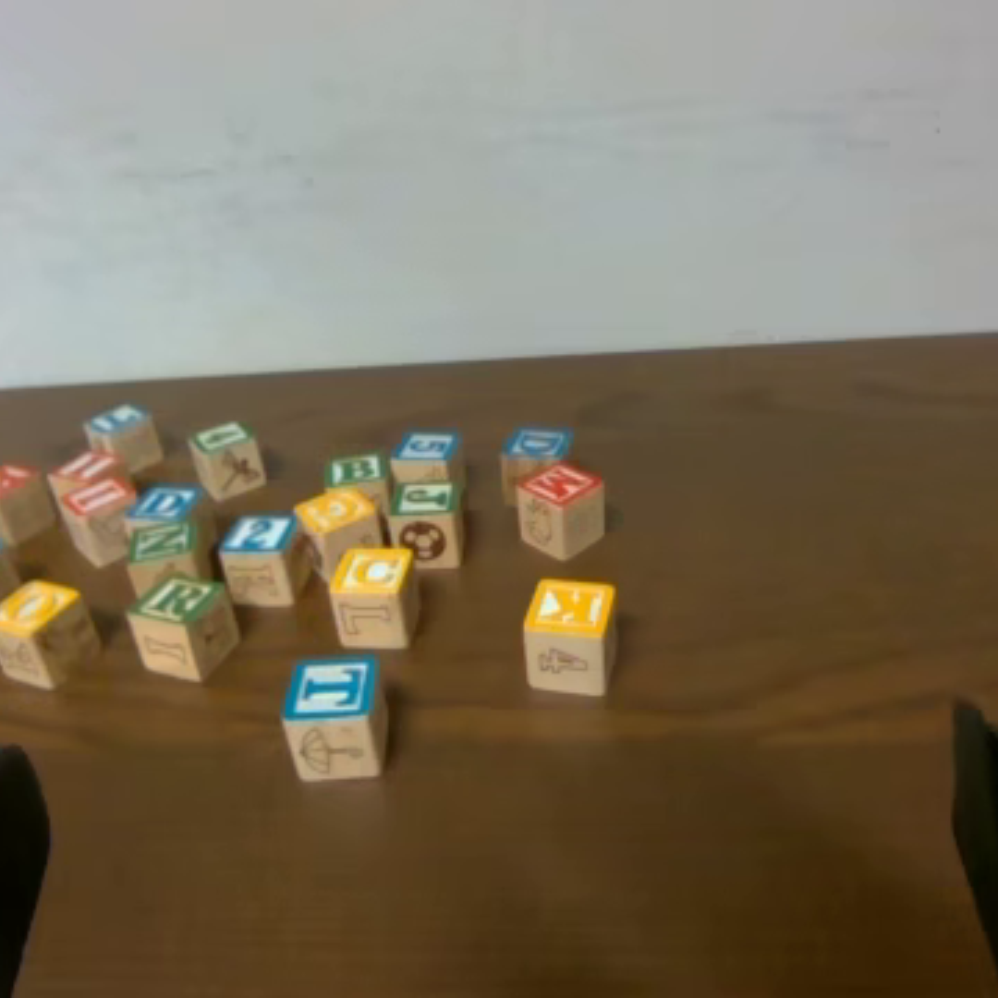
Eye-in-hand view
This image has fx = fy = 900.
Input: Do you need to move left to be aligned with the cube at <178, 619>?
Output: Yes.
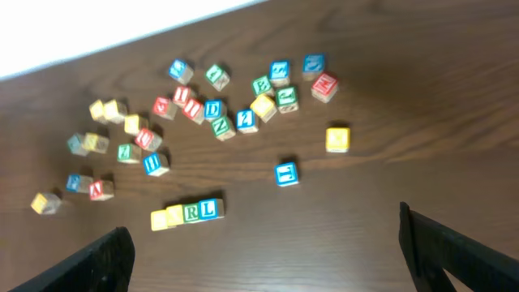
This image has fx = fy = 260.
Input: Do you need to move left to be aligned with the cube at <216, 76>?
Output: Yes.
